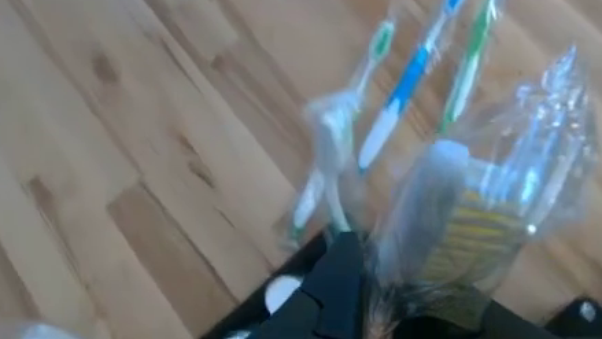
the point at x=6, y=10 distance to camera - 42.9 cm.
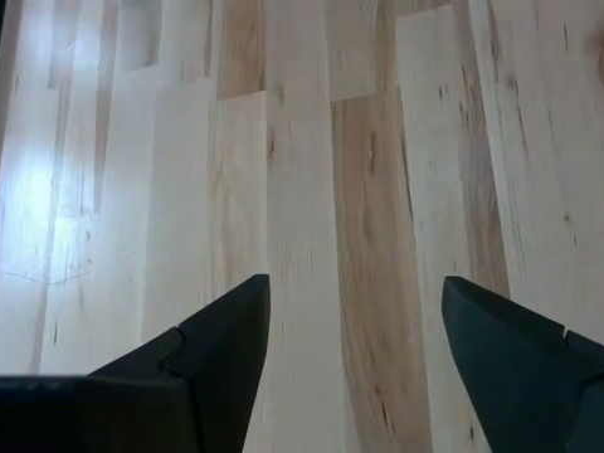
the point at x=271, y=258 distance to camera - 24.6 cm.
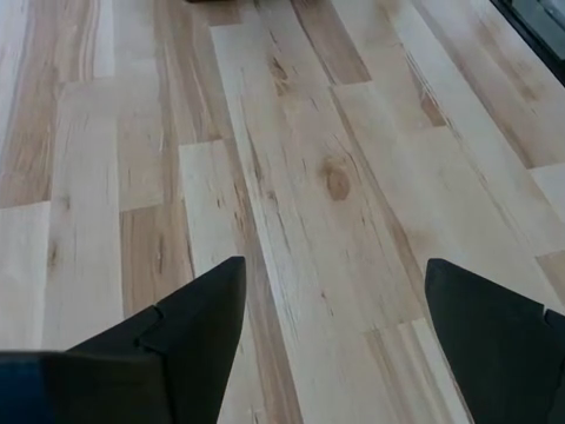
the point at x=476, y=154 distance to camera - 30.0 cm.
